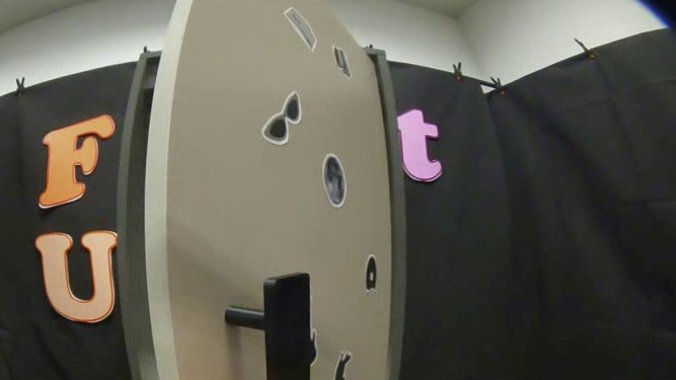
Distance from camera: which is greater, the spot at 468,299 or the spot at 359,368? the spot at 468,299
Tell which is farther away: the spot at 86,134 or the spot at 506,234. the spot at 506,234
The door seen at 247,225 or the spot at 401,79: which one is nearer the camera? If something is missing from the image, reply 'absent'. the door seen at 247,225
